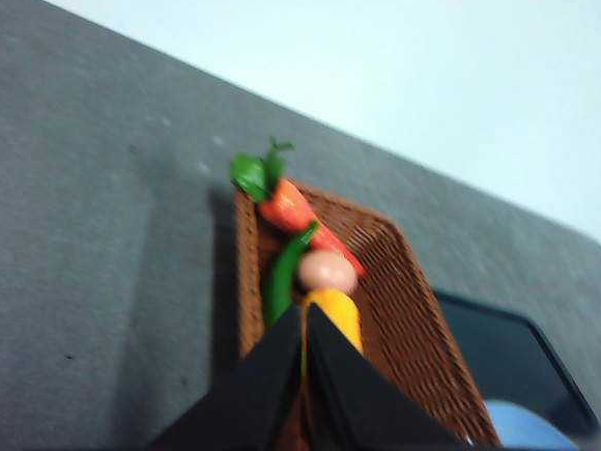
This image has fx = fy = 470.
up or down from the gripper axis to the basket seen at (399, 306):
down
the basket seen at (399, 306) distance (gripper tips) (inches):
13.7
